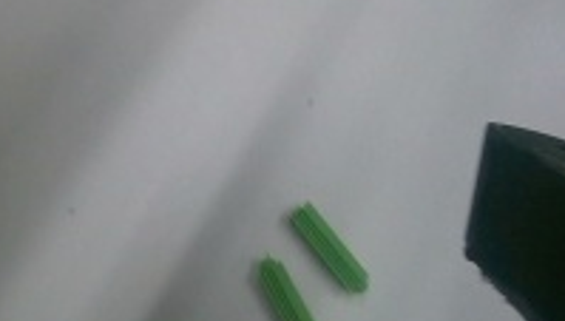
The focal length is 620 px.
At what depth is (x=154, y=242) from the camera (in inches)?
6.08

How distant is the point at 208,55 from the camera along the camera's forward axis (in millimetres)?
178

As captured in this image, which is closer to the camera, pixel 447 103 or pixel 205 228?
pixel 205 228

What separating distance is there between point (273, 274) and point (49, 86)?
0.078 metres

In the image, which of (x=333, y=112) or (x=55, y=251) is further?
(x=333, y=112)

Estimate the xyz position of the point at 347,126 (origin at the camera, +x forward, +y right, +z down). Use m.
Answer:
(0.181, 0.017, -0.010)

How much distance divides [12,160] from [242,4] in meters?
0.084

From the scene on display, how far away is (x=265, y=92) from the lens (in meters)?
0.178

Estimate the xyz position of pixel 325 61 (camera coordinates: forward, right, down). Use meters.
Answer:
(0.187, 0.012, -0.030)

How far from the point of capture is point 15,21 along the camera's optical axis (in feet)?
0.543

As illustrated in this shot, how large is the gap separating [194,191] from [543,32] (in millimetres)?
126

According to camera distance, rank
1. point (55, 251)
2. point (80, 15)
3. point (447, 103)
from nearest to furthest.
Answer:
point (55, 251), point (80, 15), point (447, 103)

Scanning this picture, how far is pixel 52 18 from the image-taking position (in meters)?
0.169

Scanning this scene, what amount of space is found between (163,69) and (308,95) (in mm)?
42

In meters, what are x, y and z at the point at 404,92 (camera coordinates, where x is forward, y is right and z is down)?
(0.190, 0.035, -0.020)

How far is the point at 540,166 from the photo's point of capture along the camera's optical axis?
0.297 ft

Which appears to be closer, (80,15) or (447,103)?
(80,15)

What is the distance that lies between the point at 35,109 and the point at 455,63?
126 mm

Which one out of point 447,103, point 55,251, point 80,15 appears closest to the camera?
point 55,251

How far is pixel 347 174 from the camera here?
0.176 metres

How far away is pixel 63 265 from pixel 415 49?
0.400 ft

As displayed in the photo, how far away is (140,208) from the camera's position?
0.156 meters

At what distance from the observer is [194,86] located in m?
0.173
